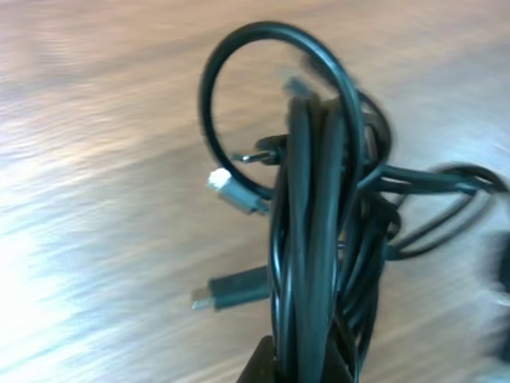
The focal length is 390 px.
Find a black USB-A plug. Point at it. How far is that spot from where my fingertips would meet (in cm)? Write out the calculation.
Where the fingertips would meet: at (295, 358), depth ≈ 9.5 cm
Black USB-A plug: at (233, 290), depth ≈ 22.2 cm
Ahead = object depth - fingertip depth = 22.2 - 9.5 = 12.7 cm
Right of the fingertips ≈ -3.7 cm
Down from the fingertips ≈ 0.6 cm
Total distance = √(ahead² + right² + down²) = √(12.7² + (-3.7)² + 0.6²) = 13.2 cm
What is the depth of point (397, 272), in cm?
24.7
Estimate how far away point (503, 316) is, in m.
0.262
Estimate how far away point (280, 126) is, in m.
0.238
